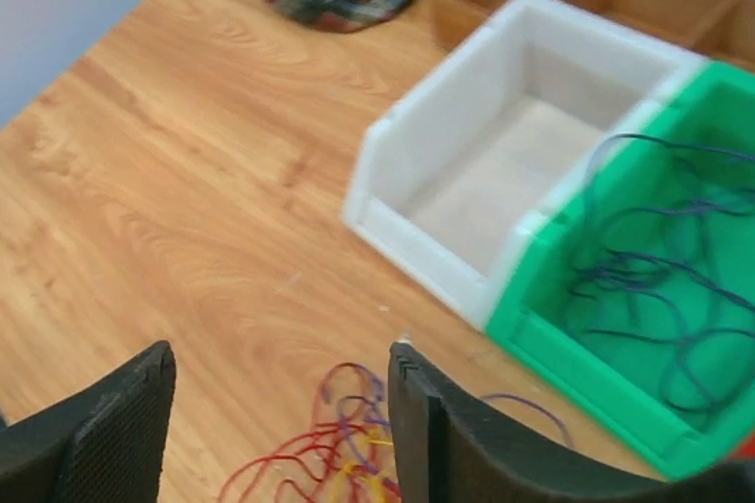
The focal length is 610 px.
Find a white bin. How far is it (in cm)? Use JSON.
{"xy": [558, 79], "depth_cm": 39.9}
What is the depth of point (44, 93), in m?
0.625
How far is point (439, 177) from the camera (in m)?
0.422
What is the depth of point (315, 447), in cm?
36.4
